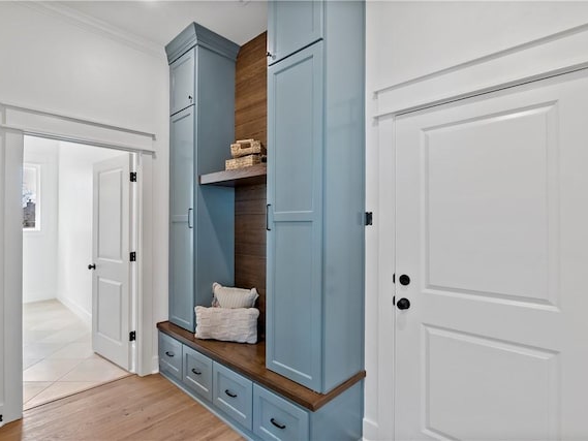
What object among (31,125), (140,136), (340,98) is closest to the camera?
(340,98)

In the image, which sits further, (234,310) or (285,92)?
(234,310)

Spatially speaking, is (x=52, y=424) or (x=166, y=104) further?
(x=166, y=104)

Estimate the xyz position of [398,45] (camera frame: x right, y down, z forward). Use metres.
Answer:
(0.59, -1.00, 1.89)

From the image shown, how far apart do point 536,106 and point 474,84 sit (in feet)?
0.95

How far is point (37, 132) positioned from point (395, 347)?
9.05 ft

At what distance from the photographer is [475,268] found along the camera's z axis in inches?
64.4

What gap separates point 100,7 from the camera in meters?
2.42

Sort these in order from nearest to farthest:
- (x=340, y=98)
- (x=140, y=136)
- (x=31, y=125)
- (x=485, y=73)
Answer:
(x=485, y=73) → (x=340, y=98) → (x=31, y=125) → (x=140, y=136)

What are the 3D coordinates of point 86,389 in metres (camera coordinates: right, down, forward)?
(-1.65, 1.34, 2.62)

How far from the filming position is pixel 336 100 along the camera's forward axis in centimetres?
183

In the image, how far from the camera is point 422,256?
181 centimetres

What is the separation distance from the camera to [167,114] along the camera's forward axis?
3.00 m

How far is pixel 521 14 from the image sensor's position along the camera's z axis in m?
1.49

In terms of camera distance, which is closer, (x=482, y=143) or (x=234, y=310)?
(x=482, y=143)

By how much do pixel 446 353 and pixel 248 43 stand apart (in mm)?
2783

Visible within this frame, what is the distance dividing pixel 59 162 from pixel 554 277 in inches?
255

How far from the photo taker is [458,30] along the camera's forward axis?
1670 mm

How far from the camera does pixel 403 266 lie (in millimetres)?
1881

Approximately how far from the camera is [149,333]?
9.49 feet

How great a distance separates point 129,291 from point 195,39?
2.21 metres

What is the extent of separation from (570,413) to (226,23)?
125 inches

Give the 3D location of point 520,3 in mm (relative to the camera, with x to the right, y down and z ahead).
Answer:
(1011, -970, 1489)
